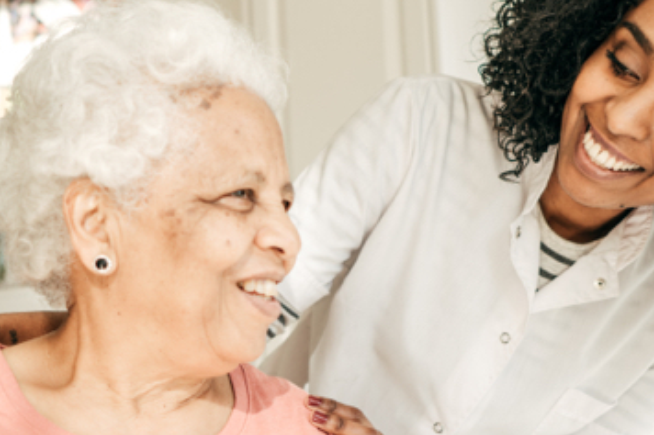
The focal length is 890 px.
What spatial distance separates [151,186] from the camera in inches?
36.0

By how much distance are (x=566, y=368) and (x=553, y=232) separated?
0.20 m

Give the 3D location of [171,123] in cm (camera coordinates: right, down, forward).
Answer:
(-16, -10, 93)

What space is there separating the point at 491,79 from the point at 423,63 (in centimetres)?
96

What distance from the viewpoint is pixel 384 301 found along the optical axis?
49.8 inches

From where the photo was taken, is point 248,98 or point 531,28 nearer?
point 248,98

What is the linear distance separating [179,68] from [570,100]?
493 mm

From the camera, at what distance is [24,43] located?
345cm

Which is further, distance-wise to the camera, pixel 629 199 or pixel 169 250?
pixel 629 199

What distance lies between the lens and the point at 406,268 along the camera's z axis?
1258 millimetres

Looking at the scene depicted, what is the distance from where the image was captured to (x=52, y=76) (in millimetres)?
960

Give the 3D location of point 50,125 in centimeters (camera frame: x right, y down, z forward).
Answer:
(-30, -10, 96)

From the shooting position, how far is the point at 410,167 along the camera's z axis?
1.26 meters

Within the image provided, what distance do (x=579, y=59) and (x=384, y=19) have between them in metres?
1.16

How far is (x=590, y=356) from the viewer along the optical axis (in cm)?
130

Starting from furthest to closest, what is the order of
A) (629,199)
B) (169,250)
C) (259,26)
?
(259,26) > (629,199) > (169,250)

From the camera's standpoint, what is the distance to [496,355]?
1238 millimetres

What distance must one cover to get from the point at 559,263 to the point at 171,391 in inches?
22.9

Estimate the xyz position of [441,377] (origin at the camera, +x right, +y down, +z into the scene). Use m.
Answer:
(0.16, 0.22, 1.23)

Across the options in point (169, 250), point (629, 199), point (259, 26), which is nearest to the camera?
point (169, 250)

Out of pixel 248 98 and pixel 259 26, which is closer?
pixel 248 98

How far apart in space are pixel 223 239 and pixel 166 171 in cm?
9

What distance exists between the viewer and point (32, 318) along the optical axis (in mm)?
1060
